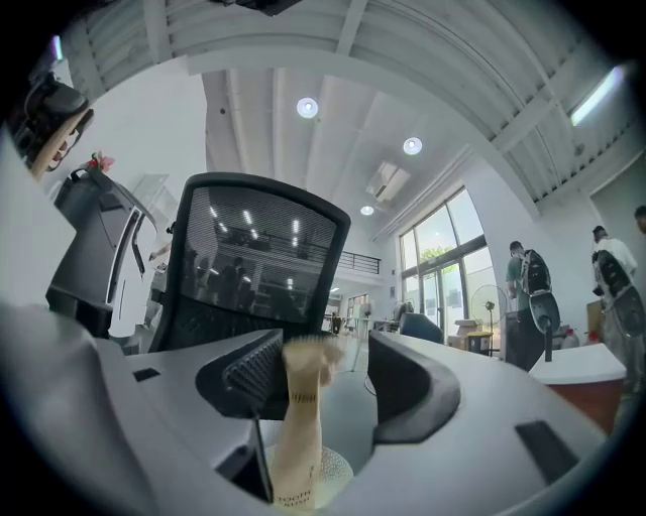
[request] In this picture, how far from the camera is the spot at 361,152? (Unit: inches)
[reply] 180.9 in
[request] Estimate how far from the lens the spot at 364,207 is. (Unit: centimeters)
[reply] 599.5 cm
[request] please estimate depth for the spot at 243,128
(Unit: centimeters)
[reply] 426.8 cm
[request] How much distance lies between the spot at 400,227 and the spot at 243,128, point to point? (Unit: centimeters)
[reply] 736.5 cm
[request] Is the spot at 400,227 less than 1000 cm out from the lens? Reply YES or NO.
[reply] YES
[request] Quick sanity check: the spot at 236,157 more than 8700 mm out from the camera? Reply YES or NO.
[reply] NO
